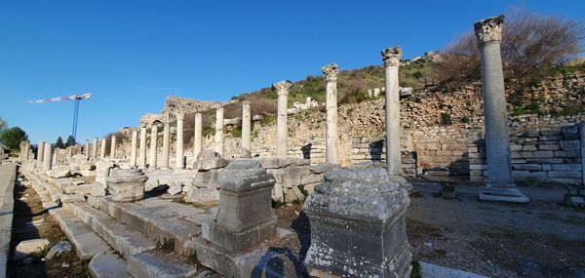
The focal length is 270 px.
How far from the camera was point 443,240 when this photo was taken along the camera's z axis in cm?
362

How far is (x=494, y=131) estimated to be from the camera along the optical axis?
7031 mm

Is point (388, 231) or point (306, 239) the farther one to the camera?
point (306, 239)

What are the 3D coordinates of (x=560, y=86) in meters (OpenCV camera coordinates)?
(12.68, -2.49, 12.66)

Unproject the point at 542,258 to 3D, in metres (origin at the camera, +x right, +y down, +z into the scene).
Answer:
(2.86, 1.37, 3.06)

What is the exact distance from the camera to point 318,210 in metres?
2.12

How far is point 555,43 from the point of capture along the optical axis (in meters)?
13.6

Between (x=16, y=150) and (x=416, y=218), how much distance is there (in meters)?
69.3

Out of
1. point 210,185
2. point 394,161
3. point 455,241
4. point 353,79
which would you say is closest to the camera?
point 455,241

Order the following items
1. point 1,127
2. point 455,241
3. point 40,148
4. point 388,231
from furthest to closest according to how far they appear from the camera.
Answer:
1. point 1,127
2. point 40,148
3. point 455,241
4. point 388,231

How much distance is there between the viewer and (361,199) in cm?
195

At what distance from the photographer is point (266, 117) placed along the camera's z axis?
75.5ft

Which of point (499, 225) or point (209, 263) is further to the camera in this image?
point (499, 225)

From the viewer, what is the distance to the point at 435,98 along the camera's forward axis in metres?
15.8

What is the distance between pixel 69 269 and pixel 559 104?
1792 centimetres

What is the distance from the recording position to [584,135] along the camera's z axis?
7.63 meters

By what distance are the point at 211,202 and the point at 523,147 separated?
445 inches

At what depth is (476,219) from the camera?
4941 millimetres

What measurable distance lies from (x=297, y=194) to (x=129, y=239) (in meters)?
3.60

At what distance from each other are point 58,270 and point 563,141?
14.0 m

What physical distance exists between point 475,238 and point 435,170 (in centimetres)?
1050

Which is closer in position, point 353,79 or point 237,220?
point 237,220

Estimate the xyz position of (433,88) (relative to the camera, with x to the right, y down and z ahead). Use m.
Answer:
(8.58, -3.09, 16.27)
